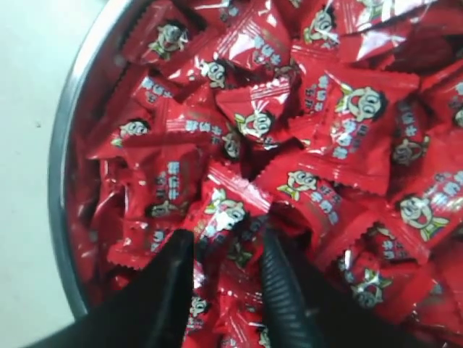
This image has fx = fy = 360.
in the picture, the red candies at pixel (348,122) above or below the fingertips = above
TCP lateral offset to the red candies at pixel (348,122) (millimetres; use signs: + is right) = 41
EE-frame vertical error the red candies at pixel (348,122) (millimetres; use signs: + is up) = 41
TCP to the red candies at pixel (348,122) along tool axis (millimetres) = 17
